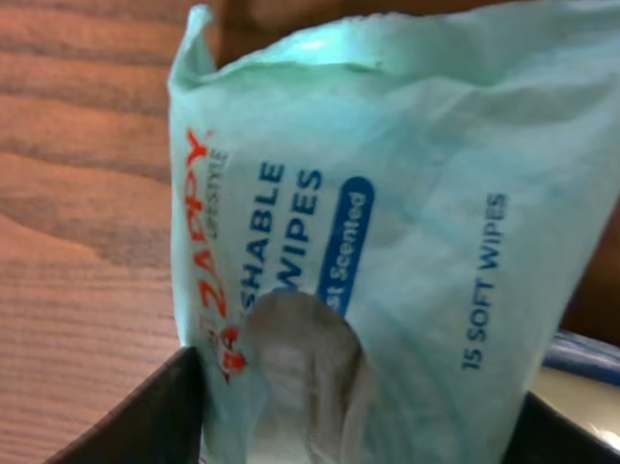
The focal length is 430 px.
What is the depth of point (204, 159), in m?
0.073
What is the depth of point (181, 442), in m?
0.078
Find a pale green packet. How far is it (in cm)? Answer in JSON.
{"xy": [403, 152], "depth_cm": 7.0}
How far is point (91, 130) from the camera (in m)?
0.099
